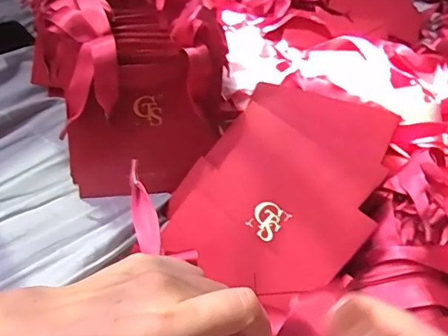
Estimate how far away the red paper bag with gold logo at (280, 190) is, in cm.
41.8
